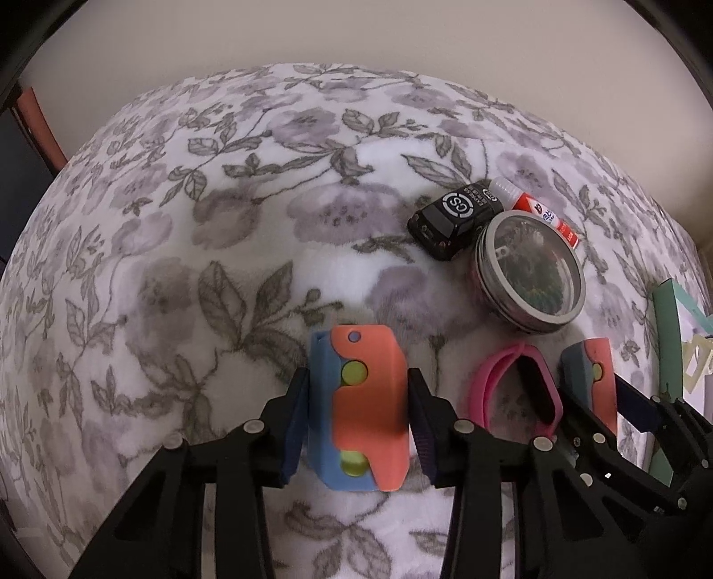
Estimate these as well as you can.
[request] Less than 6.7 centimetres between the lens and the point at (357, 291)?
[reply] no
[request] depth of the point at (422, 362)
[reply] 12.9 centimetres
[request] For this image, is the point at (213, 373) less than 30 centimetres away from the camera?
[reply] yes
